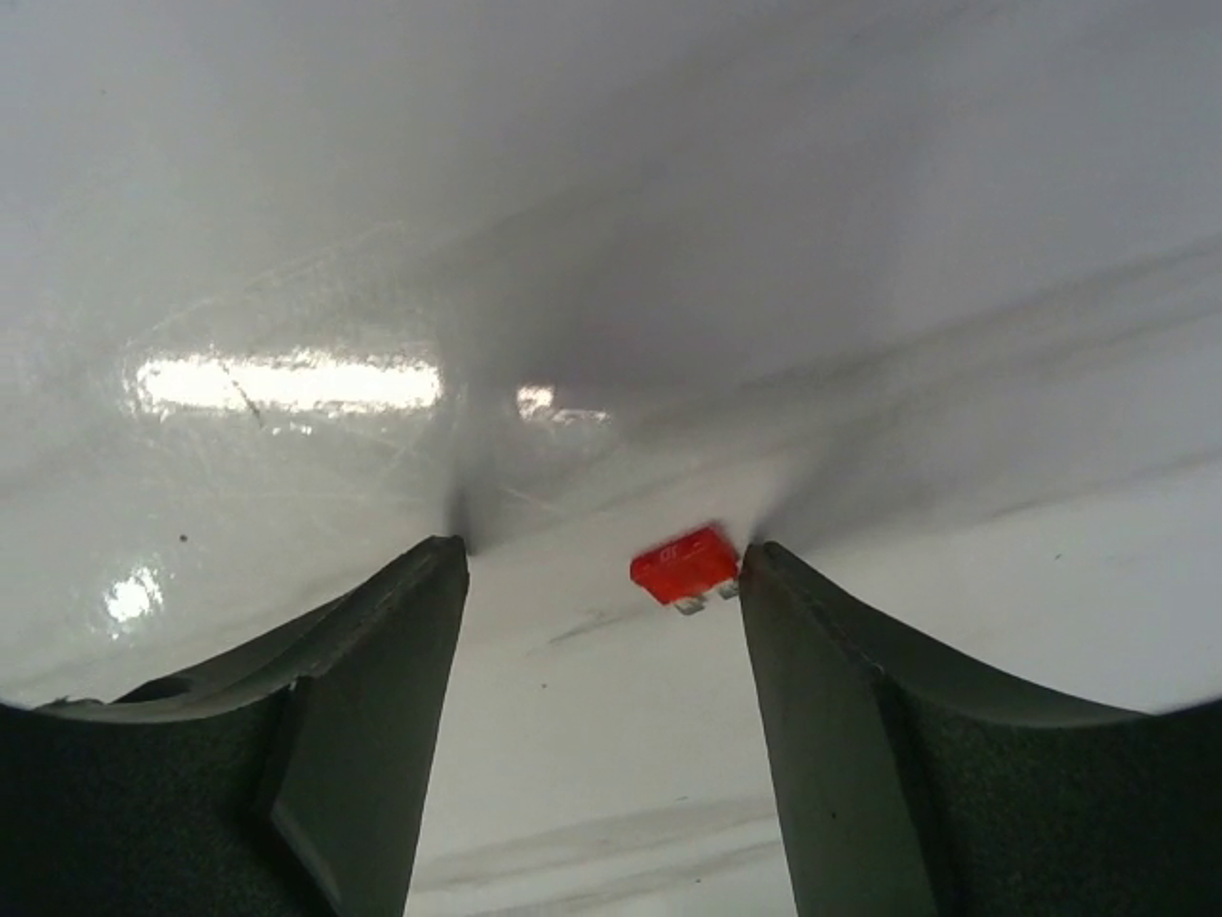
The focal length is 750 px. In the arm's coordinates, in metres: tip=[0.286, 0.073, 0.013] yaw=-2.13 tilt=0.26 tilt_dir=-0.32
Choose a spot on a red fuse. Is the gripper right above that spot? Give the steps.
Red fuse: pixel (690, 568)
Where the gripper would land: (588, 546)
Error right in the picture ≈ 0.020 m
Error up in the picture ≈ -0.003 m
Picture right, in the arm's axes = (cos(yaw), sin(yaw)) = (cos(-2.13), sin(-2.13)) = (-0.531, -0.848)
Picture up, in the arm's axes = (-sin(yaw), cos(yaw)) = (0.848, -0.531)
Move = error right × picture right + error up × picture up = 0.020 × (-0.531, -0.848) + (-0.003) × (0.848, -0.531) = (-0.013, -0.015) m
Target = tip + move = (0.286, 0.073) + (-0.013, -0.015) = (0.273, 0.058) m
Length of the move = √((-0.013)² + (-0.015)²) = 0.01985 m
Lined up (within 0.02 m)? 0.01985 < 0.02, so yes
